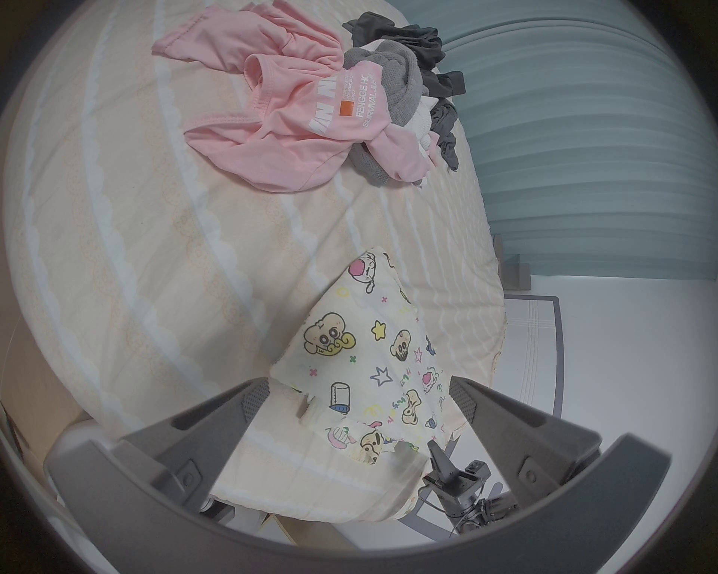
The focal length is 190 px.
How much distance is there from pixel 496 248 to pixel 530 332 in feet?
2.202

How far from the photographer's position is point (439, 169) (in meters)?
0.454

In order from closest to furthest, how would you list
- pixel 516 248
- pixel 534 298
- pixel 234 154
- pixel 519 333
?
pixel 234 154, pixel 519 333, pixel 534 298, pixel 516 248

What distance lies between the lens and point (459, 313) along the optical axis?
52.2cm

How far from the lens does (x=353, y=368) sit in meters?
0.179

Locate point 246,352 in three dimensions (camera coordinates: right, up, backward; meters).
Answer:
(-0.098, -0.057, -0.151)

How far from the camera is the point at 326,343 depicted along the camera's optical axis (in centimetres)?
17.3

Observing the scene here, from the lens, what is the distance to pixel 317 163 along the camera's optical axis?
178mm

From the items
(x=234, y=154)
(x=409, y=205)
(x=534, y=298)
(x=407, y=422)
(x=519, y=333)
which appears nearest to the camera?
(x=234, y=154)

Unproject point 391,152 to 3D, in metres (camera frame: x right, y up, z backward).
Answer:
(0.041, 0.165, -0.207)

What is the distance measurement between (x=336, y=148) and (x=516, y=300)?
148.1 centimetres

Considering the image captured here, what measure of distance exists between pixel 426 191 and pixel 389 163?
0.211m

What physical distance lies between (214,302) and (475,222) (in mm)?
915

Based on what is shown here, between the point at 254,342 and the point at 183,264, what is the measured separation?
8.8 centimetres

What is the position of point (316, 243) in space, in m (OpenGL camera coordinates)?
(-0.045, 0.046, -0.202)

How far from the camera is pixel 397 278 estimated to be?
0.249 metres

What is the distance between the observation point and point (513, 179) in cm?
94.6

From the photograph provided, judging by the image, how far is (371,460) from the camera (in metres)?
0.199

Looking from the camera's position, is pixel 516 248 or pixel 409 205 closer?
pixel 409 205

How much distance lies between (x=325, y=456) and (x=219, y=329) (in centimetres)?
21.9

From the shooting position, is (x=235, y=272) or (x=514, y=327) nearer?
(x=235, y=272)

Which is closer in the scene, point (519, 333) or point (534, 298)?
point (519, 333)

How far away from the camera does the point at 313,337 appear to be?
0.169 metres
